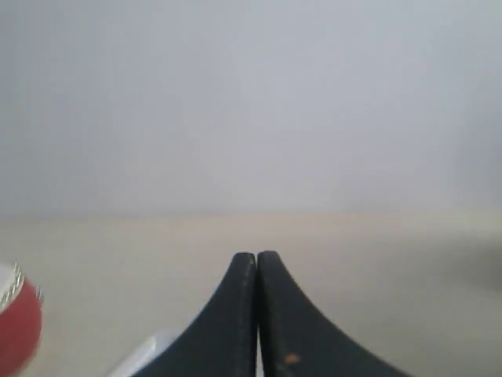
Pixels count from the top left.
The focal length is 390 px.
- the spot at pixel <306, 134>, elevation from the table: 0.17 m
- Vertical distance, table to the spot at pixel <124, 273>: 0.00 m
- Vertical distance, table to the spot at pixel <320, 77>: 0.27 m
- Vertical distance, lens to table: 0.39 m
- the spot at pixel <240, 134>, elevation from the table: 0.18 m
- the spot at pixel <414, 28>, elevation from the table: 0.33 m
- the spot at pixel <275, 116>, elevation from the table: 0.21 m
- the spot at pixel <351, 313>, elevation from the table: 0.00 m
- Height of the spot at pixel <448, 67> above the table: 0.27 m
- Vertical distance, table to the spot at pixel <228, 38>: 0.34 m
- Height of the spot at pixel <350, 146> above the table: 0.14 m
